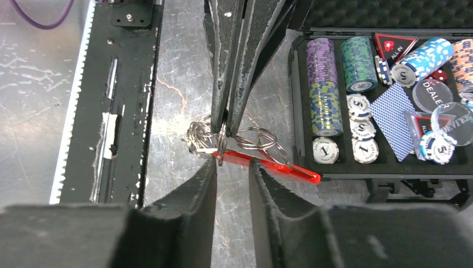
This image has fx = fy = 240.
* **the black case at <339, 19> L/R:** Right.
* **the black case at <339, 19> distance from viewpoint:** 0.36 m.
